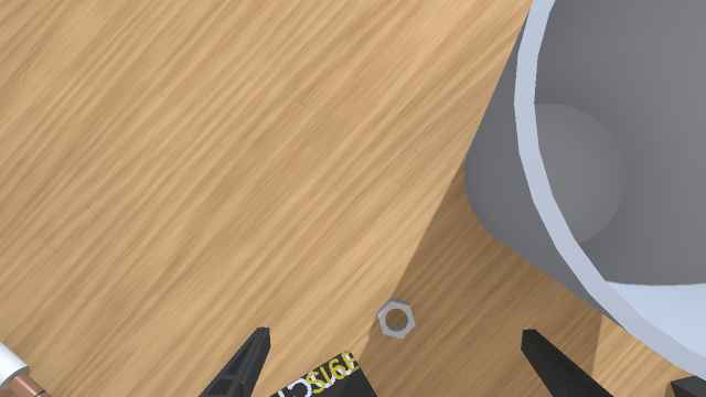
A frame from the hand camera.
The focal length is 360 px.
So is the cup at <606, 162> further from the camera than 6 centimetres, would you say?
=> yep
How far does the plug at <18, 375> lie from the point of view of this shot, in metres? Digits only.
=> 0.148
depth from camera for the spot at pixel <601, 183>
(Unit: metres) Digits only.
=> 0.138
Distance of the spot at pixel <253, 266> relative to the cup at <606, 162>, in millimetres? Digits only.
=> 145
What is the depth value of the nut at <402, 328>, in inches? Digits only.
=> 5.5
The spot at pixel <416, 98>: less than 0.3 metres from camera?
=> yep
